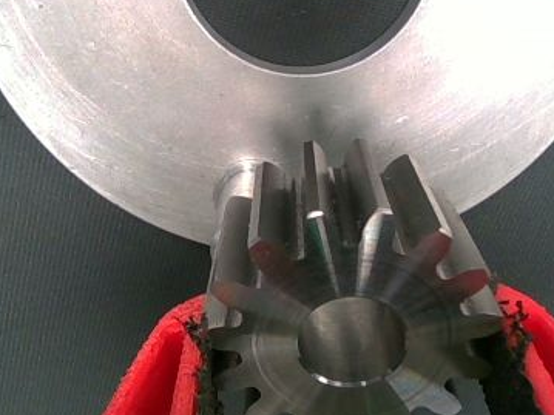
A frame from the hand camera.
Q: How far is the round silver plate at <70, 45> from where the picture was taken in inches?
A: 4.6 inches
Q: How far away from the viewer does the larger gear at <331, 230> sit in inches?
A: 3.2 inches
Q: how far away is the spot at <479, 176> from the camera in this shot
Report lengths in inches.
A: 5.2 inches
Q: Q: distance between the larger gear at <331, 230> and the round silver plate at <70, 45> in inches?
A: 2.7 inches
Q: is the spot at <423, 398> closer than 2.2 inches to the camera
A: no
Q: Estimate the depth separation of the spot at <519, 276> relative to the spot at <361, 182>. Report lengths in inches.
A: 2.7 inches
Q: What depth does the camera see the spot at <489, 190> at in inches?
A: 5.2 inches
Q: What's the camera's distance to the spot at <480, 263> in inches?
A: 3.2 inches
